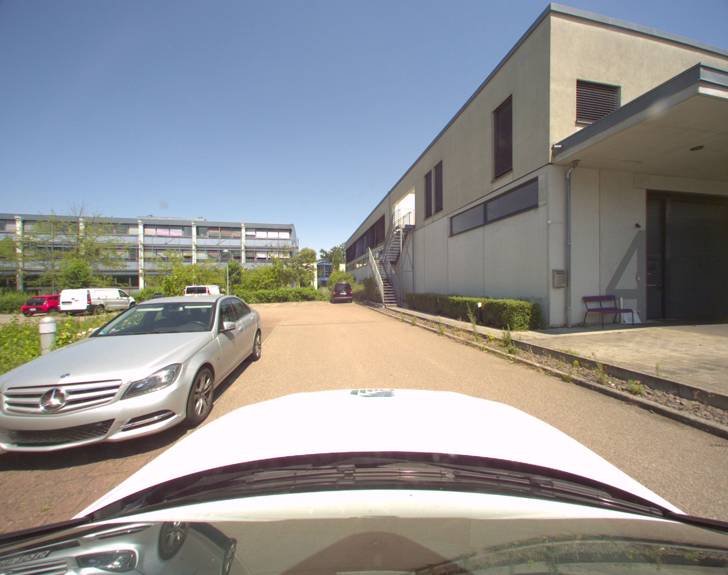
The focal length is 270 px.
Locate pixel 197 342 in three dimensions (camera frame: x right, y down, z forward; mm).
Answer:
(-2140, 692, 3386)

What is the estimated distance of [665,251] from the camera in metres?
9.23

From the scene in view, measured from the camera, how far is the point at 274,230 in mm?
37672

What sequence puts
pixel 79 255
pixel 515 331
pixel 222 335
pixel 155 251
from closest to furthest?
pixel 222 335 < pixel 515 331 < pixel 79 255 < pixel 155 251

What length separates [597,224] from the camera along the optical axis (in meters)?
8.23

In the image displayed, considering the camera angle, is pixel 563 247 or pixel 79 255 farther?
pixel 79 255

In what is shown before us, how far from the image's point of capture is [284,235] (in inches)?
1498

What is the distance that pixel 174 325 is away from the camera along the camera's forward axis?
4.71m

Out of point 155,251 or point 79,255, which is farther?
point 155,251

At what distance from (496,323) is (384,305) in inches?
355

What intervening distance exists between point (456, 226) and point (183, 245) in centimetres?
3571

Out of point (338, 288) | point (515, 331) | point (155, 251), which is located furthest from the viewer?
point (155, 251)

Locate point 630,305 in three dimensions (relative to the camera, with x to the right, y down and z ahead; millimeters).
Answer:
(8169, 611, 8523)

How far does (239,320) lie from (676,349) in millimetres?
8378

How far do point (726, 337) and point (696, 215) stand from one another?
6050mm

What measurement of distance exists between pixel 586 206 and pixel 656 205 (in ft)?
11.3

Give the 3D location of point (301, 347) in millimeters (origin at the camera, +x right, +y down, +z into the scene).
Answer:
(-1745, 1579, 7034)

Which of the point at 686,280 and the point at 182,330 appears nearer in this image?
the point at 182,330

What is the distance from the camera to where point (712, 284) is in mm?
9839

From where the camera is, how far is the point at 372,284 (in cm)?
1975

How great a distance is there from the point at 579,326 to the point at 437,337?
4.08 m

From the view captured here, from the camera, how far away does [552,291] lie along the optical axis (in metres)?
7.95

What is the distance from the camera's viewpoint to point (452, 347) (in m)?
6.77
